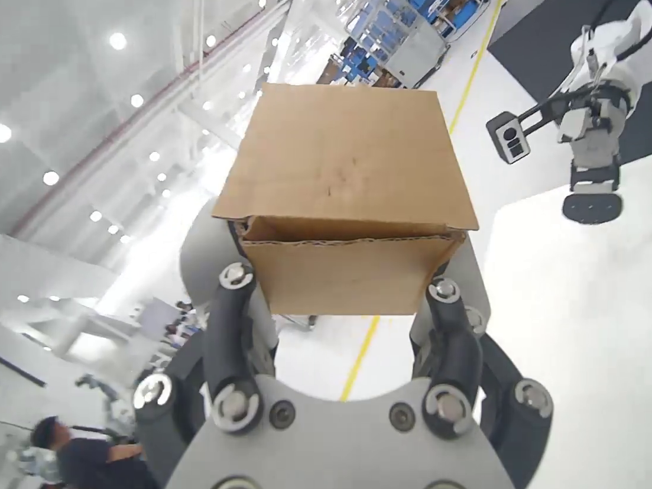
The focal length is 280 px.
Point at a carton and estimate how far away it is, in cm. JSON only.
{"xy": [346, 198], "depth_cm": 9.4}
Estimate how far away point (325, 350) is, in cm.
260.1
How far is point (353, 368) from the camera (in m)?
2.082
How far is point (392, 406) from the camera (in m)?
0.061
